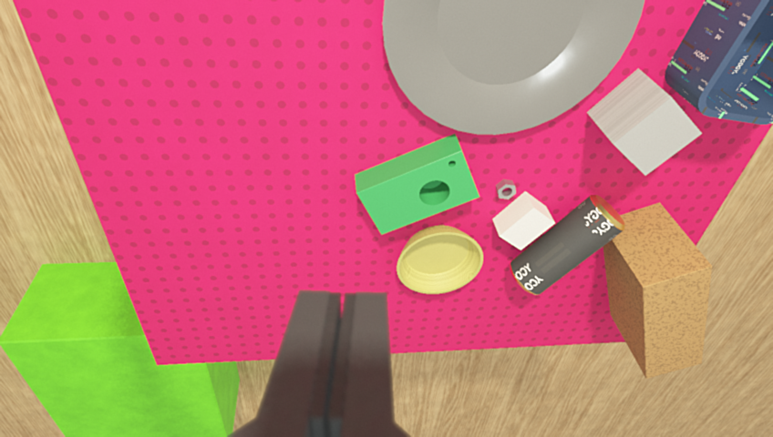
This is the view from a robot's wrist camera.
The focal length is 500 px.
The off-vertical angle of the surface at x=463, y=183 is 90°.
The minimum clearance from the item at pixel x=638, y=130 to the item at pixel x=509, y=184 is 103 mm.
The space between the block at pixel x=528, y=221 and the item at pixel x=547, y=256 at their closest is 17 mm.
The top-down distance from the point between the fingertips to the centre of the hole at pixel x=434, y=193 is 239 mm.
